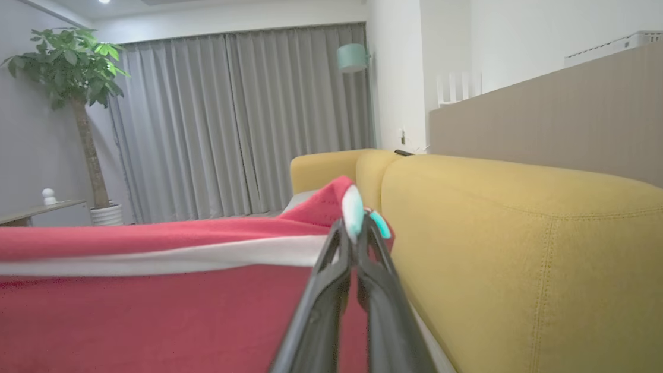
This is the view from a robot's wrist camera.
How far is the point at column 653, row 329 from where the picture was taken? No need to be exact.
33 centimetres
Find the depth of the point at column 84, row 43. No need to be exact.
262 centimetres
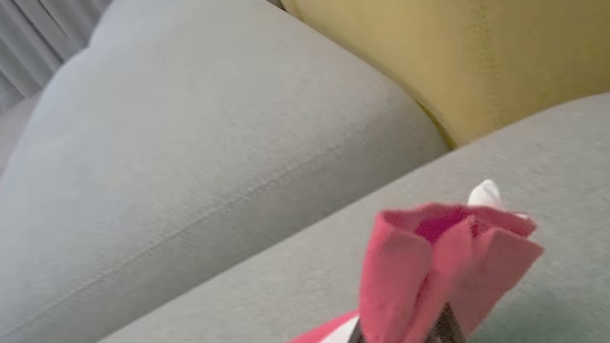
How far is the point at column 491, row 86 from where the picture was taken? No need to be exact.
42 centimetres
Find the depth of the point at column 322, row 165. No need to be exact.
47 centimetres
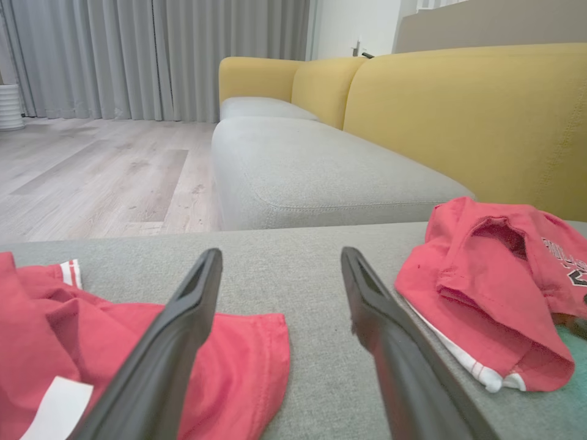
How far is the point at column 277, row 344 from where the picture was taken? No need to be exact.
19 centimetres
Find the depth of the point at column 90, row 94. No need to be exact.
297 centimetres
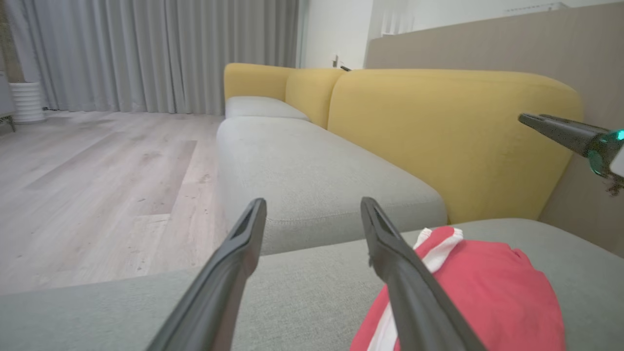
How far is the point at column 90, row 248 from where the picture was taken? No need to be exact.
78 centimetres
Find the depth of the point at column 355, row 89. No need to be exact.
121 centimetres
